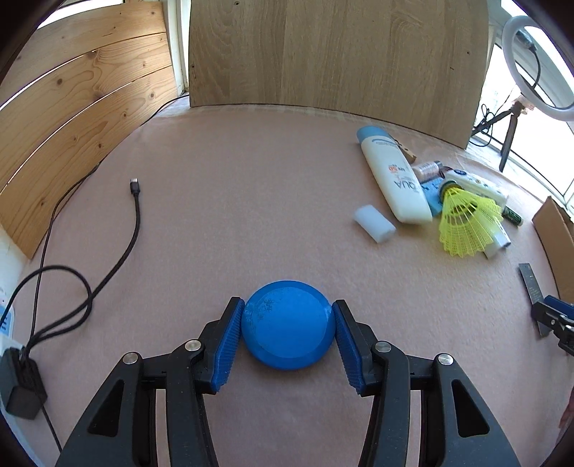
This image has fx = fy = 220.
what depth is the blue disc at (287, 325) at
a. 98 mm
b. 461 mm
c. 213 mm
a.
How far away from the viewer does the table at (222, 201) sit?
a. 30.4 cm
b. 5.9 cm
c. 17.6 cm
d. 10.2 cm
c.
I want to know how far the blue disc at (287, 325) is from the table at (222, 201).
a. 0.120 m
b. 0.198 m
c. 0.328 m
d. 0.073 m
a.
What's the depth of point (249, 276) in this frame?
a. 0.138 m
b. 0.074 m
a.
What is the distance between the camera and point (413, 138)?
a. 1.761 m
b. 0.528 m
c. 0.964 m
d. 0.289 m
d.
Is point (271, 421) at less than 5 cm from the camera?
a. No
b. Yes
a.
